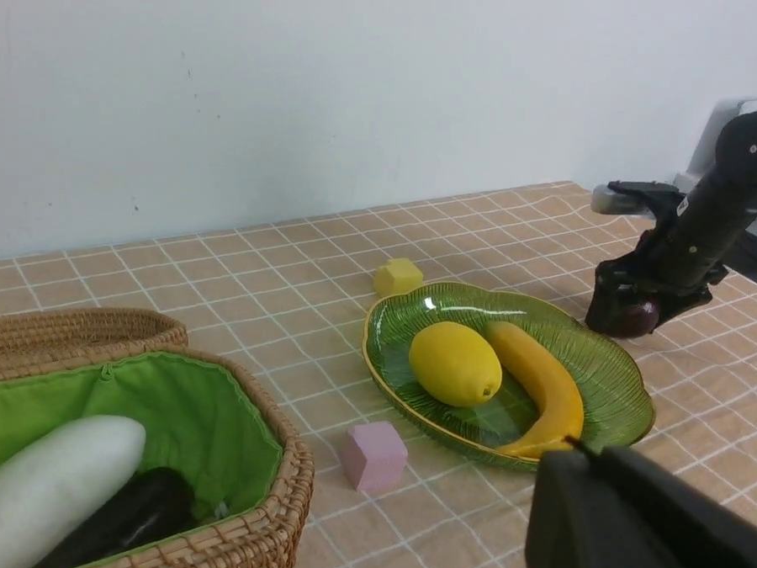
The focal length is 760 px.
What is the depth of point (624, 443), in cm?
60.1
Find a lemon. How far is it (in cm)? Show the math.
Location: (453, 360)
Edge pixels: (421, 330), (489, 398)
Apparent span = sqrt((489 - 421)**2 + (398 - 330)**2) = 96 px
Actual span ~ 7.9 cm
Depth = focal length * actual span / apparent span = 760 * 7.9 / 96 = 62.5 cm
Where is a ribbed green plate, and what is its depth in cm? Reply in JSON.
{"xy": [494, 430], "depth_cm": 64.9}
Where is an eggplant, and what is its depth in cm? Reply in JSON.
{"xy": [143, 514], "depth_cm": 44.2}
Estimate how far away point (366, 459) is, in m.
0.548
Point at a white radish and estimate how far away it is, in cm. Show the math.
Location: (61, 478)
Edge pixels: (5, 462), (68, 533)
Apparent span = sqrt((68 - 5)**2 + (533 - 462)**2) = 95 px
Actual span ~ 5.3 cm
Depth = focal length * actual span / apparent span = 760 * 5.3 / 95 = 42.4 cm
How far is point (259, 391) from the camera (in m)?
0.443
